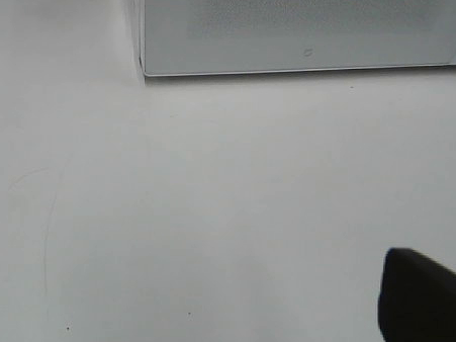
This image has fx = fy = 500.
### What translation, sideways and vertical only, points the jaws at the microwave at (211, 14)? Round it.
Jog 3 centimetres to the right and 5 centimetres up.

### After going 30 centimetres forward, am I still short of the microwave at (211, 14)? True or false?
true

